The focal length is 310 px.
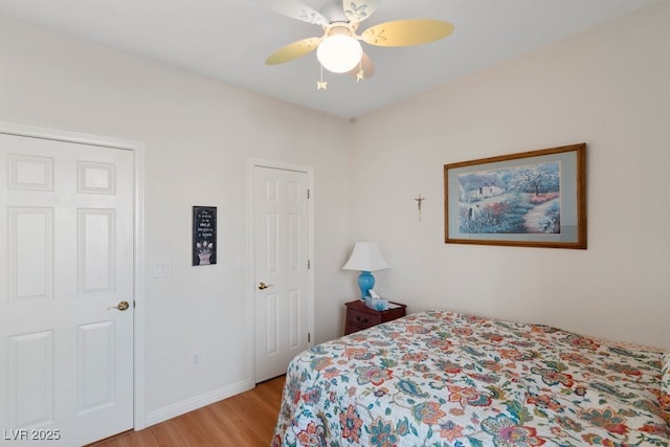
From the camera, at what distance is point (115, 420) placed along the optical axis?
2125mm

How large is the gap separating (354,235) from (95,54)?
266cm

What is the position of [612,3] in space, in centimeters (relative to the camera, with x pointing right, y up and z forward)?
(158, 125, 176)

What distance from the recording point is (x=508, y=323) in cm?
216

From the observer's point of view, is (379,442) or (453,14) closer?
(379,442)

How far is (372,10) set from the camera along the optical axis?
1317mm

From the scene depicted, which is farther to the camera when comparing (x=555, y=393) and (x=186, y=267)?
(x=186, y=267)

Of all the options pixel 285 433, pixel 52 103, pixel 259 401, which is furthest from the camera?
pixel 259 401

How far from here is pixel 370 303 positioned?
2938mm

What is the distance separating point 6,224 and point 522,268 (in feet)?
10.9

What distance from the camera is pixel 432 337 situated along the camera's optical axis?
1938 mm

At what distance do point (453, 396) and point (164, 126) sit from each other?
250cm

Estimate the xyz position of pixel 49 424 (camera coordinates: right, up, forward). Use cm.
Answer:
(-176, -124, 191)

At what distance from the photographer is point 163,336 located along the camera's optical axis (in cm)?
230

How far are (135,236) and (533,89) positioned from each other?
3.02 metres

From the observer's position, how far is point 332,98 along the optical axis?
9.75 ft

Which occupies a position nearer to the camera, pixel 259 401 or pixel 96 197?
pixel 96 197

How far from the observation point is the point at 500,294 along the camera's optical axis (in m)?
2.36

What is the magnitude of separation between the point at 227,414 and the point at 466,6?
318 cm

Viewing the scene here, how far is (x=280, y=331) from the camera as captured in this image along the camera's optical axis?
118 inches

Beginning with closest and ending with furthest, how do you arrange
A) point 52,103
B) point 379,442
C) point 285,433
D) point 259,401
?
1. point 379,442
2. point 285,433
3. point 52,103
4. point 259,401

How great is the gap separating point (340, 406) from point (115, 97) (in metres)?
2.40

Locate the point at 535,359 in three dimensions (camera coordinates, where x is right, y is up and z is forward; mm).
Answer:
(1025, -696, 1585)
